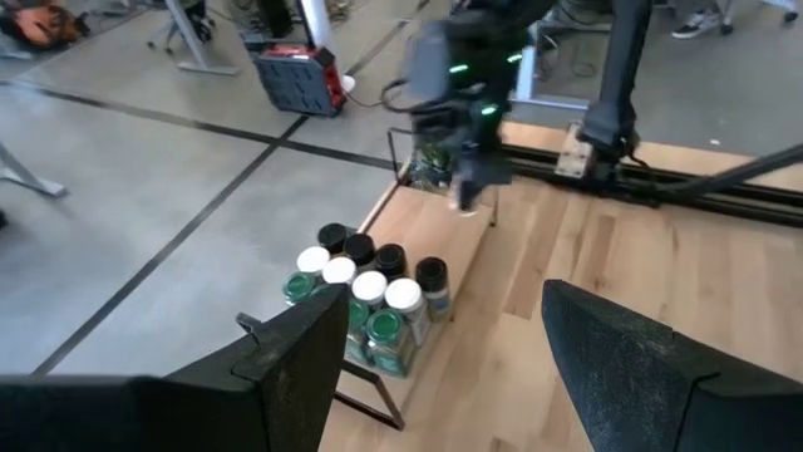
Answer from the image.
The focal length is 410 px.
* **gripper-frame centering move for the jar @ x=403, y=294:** 0.01 metres to the left and 0.20 metres down
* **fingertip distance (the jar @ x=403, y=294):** 0.41 metres
